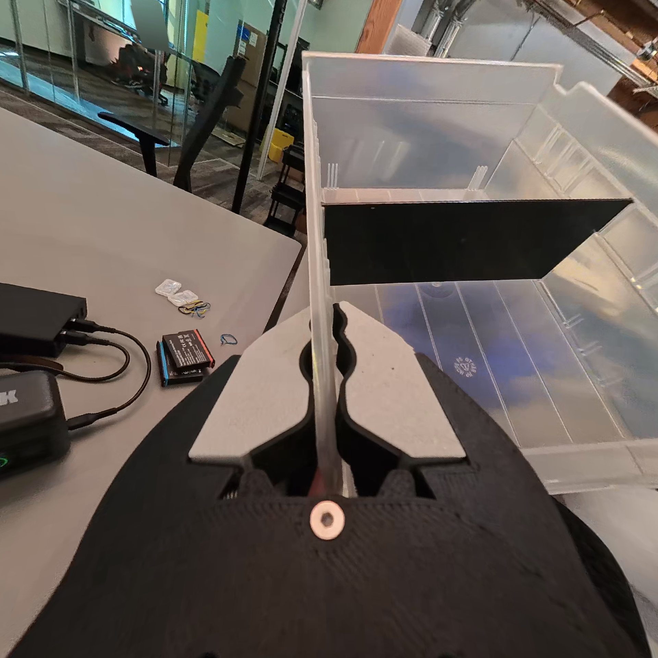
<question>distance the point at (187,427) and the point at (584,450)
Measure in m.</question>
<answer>0.167 metres or so.</answer>
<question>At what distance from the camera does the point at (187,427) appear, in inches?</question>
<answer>Its depth is about 2.7 inches.</answer>
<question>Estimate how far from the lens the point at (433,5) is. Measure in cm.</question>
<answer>Estimated at 312.6 centimetres.</answer>
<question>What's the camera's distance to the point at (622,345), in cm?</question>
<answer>About 17.7 centimetres.</answer>
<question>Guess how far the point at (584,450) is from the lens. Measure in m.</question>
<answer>It's about 0.127 metres away.</answer>
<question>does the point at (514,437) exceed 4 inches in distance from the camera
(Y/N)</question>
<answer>Y</answer>
